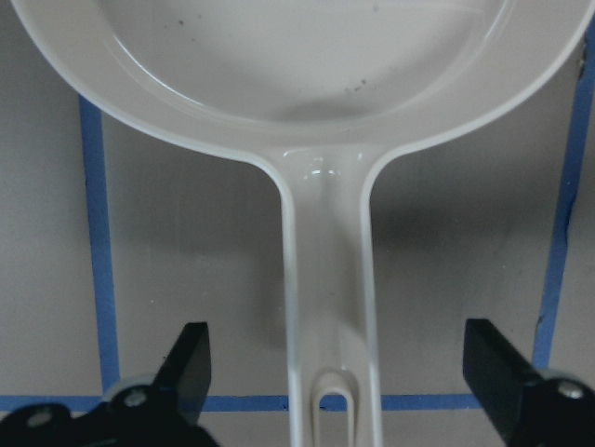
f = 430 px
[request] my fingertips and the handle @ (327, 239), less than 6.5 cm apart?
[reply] yep
